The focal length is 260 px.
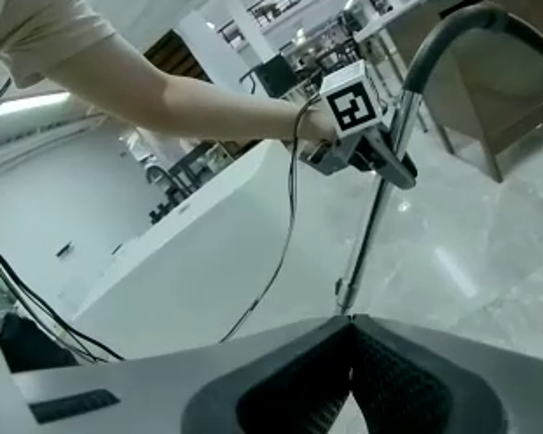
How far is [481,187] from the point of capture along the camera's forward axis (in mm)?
816

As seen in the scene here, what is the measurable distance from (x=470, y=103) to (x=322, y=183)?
1385mm

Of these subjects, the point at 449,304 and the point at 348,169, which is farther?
the point at 348,169

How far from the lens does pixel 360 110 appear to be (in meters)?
0.29

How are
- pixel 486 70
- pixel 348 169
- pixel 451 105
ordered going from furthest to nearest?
pixel 348 169, pixel 451 105, pixel 486 70

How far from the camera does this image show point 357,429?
1.919 ft

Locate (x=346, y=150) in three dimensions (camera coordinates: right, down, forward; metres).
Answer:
(0.097, -0.088, 0.332)

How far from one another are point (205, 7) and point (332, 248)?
4707mm

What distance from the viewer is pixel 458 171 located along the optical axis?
0.97 m

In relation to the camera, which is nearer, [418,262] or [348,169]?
[418,262]

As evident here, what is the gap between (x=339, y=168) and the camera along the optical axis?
0.38 m

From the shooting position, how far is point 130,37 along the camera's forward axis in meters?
3.42

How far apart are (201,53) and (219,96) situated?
4574 millimetres

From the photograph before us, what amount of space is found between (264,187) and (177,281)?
1.799 feet

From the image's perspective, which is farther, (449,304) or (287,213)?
(287,213)

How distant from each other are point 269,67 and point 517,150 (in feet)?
11.07

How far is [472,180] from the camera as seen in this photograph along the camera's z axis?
87.5 centimetres

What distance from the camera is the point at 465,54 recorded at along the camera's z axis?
0.57m

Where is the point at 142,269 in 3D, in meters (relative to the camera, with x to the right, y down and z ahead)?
(-0.542, 0.219, 1.111)

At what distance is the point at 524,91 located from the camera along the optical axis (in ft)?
1.89

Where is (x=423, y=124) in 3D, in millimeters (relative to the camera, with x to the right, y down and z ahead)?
(972, -608, 1454)

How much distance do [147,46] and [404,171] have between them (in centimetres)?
509.8

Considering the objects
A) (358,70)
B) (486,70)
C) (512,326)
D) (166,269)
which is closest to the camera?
(358,70)
